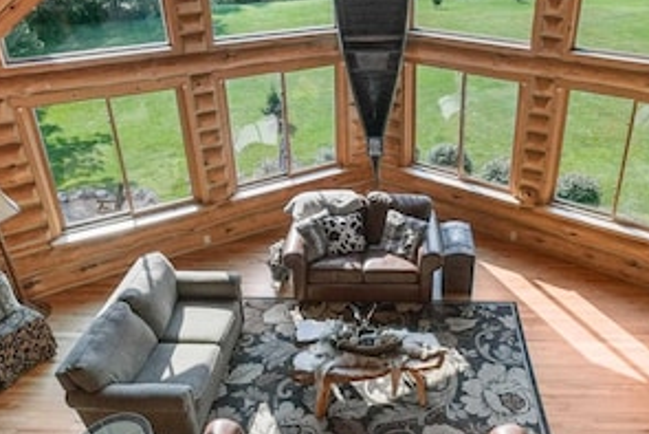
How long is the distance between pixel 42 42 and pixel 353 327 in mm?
4336

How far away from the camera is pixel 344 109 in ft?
26.8

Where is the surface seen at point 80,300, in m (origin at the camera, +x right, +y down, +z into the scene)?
(-2.67, 0.89, 7.26)

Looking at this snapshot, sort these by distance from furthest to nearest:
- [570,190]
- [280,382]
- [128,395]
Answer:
1. [570,190]
2. [280,382]
3. [128,395]

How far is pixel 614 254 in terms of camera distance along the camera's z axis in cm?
686

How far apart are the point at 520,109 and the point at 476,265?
195 centimetres

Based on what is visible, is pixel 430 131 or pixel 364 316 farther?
pixel 430 131

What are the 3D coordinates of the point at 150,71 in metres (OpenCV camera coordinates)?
(-1.91, -1.66, 6.93)

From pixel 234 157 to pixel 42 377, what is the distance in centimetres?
318

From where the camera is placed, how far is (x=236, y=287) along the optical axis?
6.00 metres

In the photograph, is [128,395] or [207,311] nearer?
[128,395]

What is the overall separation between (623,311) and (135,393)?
4882mm

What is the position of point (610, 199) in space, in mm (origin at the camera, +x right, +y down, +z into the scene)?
(3436, -221, 6938)

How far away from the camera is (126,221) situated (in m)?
7.62

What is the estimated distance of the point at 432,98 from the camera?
7859 millimetres

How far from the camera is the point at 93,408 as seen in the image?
495 cm

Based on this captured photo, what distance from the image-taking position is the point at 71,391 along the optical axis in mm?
4927

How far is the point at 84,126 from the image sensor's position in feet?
23.3

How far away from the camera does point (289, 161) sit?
831cm

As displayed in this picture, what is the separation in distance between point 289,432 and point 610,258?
417 centimetres

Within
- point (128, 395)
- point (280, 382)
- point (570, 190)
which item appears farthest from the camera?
point (570, 190)

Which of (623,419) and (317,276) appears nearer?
(623,419)

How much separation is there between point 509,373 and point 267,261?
10.6 feet
